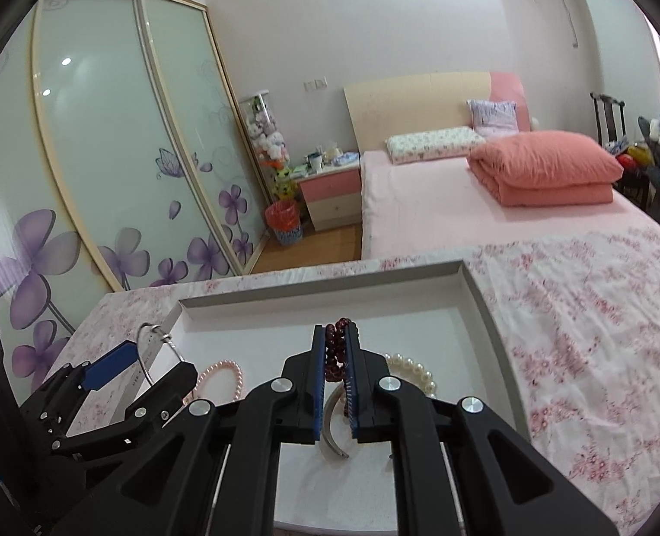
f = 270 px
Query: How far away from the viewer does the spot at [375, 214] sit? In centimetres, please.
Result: It's roughly 109.4 centimetres from the lens.
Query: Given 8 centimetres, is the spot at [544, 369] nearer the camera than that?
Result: Nope
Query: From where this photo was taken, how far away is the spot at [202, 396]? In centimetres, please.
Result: I'd estimate 20.9 centimetres.
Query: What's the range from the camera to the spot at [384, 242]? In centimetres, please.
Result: 92.4 centimetres.
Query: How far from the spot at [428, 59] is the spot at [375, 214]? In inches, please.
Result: Roughly 58.9 inches.
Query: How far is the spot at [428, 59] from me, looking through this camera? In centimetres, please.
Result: Looks like 145.3 centimetres.
